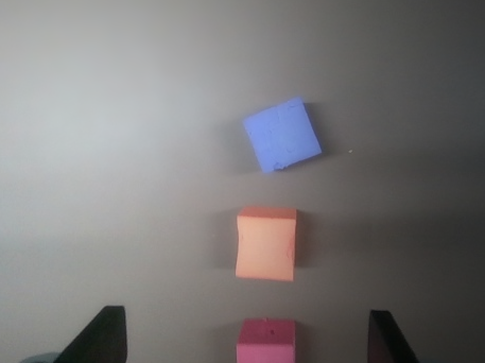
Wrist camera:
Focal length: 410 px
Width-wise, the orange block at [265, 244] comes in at 2.2 inches.
